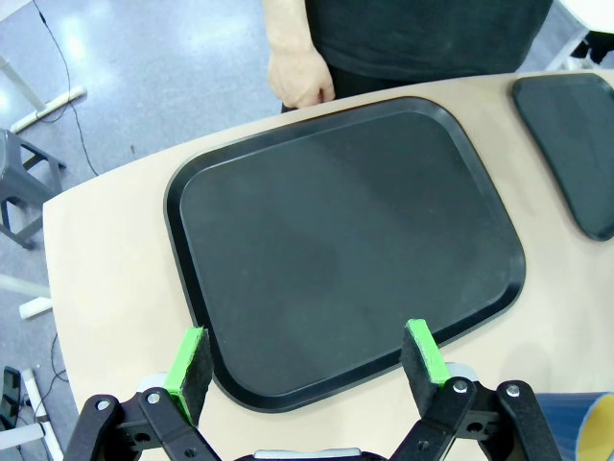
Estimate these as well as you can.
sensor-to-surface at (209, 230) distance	330 mm.
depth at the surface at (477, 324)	305 mm.
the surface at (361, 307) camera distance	318 mm.
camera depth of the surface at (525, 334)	321 mm.
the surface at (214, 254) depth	324 mm.
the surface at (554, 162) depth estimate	381 mm.
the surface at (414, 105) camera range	383 mm.
